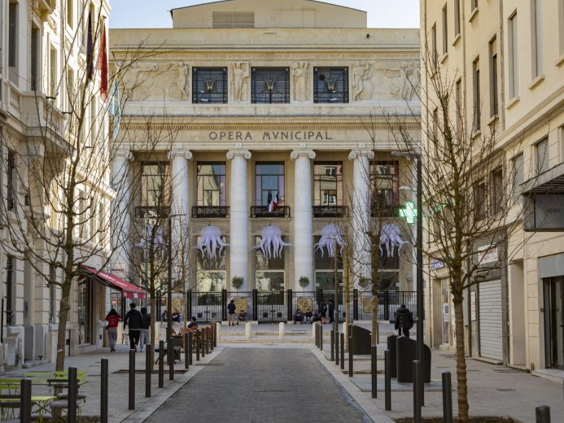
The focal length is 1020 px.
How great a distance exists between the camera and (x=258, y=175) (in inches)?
3065

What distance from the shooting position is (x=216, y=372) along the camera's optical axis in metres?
27.6

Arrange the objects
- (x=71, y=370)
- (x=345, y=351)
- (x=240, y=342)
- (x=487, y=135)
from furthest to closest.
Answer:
(x=240, y=342) → (x=345, y=351) → (x=487, y=135) → (x=71, y=370)

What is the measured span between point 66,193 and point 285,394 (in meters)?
6.76

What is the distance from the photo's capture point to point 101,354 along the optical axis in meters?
37.4

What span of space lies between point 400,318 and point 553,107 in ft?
52.0

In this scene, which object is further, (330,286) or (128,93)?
(330,286)

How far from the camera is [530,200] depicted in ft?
67.7

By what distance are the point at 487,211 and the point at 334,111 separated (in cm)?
5744

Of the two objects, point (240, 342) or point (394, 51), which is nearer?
point (240, 342)

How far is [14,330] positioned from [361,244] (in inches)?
1041

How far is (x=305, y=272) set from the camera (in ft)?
238

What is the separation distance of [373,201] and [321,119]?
4037cm

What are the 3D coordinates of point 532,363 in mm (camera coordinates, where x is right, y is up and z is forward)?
(6313, -3822, 25643)

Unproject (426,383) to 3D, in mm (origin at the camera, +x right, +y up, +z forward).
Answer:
(3030, -3620, 21418)

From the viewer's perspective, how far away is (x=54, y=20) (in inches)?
1312

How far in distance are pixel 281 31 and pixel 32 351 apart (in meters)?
49.2

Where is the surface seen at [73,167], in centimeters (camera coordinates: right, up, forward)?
(-321, 67, 1565)

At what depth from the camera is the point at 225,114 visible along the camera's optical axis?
7343 centimetres

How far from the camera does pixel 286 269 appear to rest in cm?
7561

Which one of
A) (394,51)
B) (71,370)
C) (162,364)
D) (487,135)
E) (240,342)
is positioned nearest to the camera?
(71,370)

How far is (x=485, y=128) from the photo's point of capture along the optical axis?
30093 mm

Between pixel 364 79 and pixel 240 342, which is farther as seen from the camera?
pixel 364 79
